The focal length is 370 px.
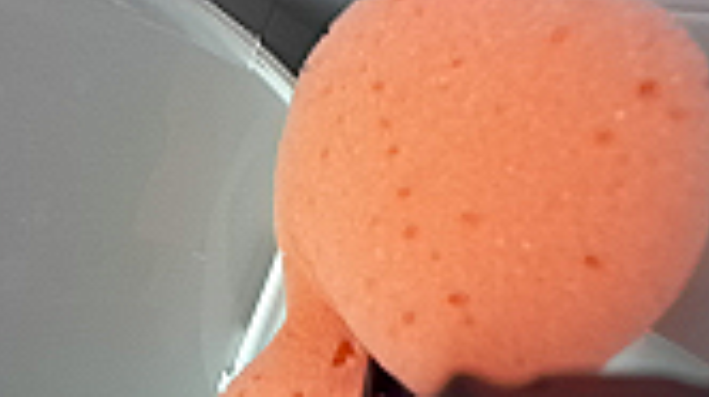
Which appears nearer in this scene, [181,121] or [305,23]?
[181,121]

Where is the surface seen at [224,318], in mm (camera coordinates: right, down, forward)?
(-106, 98, 300)

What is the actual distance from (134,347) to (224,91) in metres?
0.202

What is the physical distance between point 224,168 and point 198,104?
0.155 feet

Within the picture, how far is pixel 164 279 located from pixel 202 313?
43 millimetres

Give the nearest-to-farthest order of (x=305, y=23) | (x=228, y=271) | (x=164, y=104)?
1. (x=164, y=104)
2. (x=228, y=271)
3. (x=305, y=23)

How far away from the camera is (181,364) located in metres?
0.295

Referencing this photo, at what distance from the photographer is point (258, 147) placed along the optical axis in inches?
10.72

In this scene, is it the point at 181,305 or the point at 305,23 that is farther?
the point at 305,23

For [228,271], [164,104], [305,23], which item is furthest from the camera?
[305,23]

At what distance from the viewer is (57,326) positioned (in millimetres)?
247

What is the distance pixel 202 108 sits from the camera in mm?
246

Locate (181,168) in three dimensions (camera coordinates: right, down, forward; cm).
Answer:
(-11.9, -2.1, 25.3)

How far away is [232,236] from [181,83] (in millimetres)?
117

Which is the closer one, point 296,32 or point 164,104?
point 164,104

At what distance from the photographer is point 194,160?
25.5 cm

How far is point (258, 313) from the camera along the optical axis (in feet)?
0.979

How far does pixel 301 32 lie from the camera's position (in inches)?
20.23

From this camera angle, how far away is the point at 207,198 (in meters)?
0.268

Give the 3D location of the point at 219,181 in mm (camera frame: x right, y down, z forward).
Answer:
(-98, -12, 268)

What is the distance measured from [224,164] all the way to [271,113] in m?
0.050

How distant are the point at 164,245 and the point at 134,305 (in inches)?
1.99

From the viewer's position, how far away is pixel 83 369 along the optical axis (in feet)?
0.858
